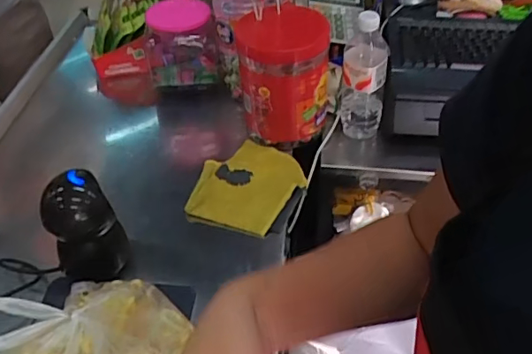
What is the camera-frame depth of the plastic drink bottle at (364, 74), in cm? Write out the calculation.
Edge pixels: (371, 10), (356, 139)
True span parallel to the image plane ≈ 21.6 cm
Span in the image = √((371 - 356)² + (139 - 10)²) = 130 px
Focal length ≈ 520 px
Distance from the camera = focal length · true span / span in the image = 520 · 21.6 / 130 = 86.4 cm
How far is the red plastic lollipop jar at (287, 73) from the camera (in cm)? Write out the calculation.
Edge pixels: (283, 4), (283, 144)
True span parallel to the image plane ≈ 23.6 cm
Span in the image = 144 - 4 = 140 px
Distance from the camera = focal length · true span / span in the image = 520 · 23.6 / 140 = 87.7 cm
